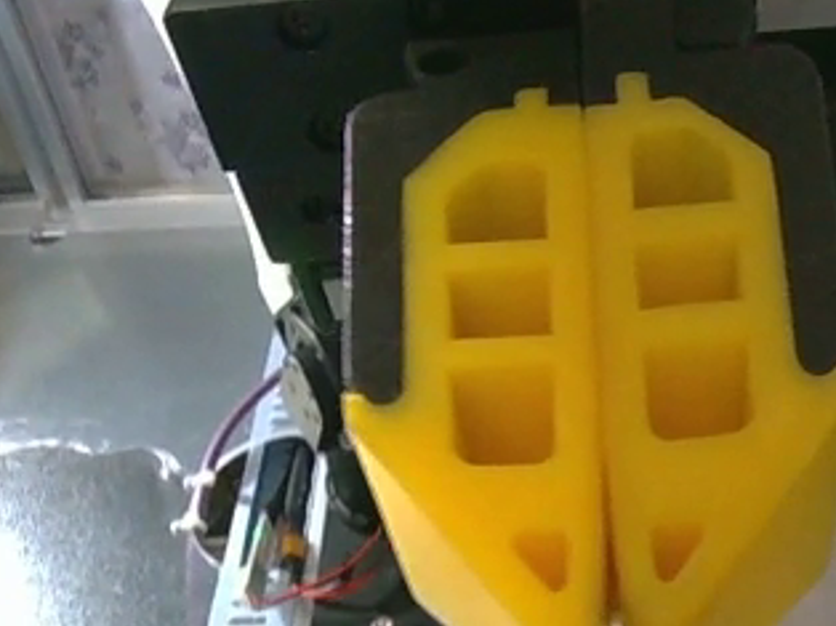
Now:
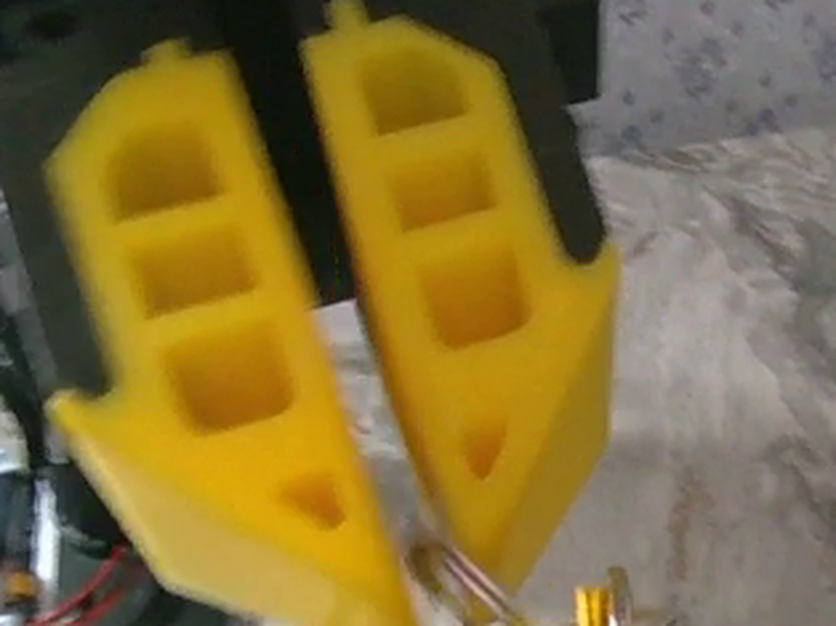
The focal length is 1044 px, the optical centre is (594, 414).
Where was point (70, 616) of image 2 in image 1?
[331, 584]
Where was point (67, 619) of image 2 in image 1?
[329, 586]
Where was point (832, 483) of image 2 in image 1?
out of view
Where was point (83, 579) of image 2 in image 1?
[345, 551]
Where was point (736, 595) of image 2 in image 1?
out of view
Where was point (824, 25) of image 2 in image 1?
out of view
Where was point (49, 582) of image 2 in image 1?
[316, 546]
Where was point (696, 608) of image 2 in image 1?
out of view
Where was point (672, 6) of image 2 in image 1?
out of view
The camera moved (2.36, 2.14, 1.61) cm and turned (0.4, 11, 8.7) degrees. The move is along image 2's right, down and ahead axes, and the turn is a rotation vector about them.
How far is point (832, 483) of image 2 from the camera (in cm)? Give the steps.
Same point in image 1: out of view, so can't triangulate
Depth by eye ≈ 52.3 cm
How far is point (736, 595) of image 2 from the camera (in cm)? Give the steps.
Same point in image 1: out of view, so can't triangulate
Depth by eye ≈ 47.2 cm
